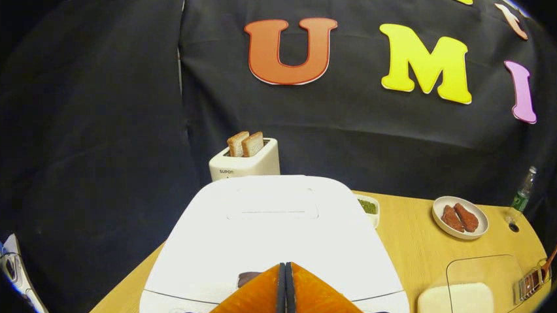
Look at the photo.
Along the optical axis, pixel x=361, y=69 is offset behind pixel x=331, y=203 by 328 millimeters.
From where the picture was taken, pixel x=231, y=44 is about 625 millimeters away.
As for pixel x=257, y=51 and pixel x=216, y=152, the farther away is pixel x=216, y=152.
